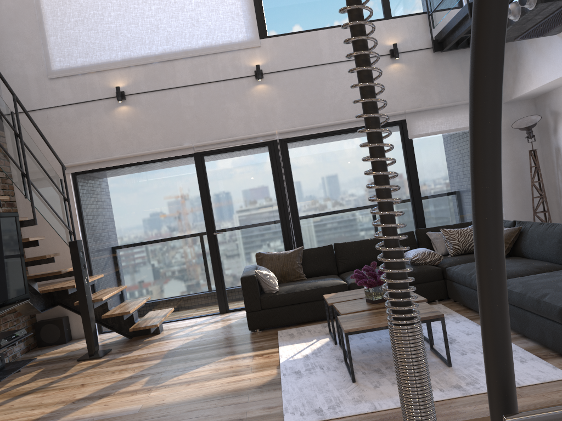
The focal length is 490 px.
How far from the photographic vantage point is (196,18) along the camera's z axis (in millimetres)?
5992

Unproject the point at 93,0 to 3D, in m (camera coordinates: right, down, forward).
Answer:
(-2.30, -2.66, 5.96)

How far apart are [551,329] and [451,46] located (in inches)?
162

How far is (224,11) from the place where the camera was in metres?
6.00

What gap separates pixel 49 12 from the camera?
19.5 feet

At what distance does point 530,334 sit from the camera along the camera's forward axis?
10.9ft

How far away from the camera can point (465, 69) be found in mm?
6091

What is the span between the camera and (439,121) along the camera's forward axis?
6.08 meters

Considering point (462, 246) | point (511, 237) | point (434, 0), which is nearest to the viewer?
point (511, 237)

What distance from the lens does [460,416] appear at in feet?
8.15

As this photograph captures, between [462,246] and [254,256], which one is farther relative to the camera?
[254,256]

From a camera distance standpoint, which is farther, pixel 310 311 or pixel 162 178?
pixel 162 178

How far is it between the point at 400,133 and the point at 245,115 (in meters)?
1.98

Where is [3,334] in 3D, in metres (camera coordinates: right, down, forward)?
(-2.03, 0.86, 3.56)

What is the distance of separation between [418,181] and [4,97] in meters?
5.23

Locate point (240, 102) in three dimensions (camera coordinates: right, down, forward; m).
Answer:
(-0.50, -1.44, 6.03)

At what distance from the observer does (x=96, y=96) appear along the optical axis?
5988 millimetres

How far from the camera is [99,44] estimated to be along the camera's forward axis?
5.97 metres

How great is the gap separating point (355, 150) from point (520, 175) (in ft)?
6.85

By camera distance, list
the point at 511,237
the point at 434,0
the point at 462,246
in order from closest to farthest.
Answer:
the point at 511,237 < the point at 462,246 < the point at 434,0

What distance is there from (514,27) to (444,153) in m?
2.02

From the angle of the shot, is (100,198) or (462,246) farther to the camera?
(100,198)

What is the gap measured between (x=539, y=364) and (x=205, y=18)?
5.16 meters
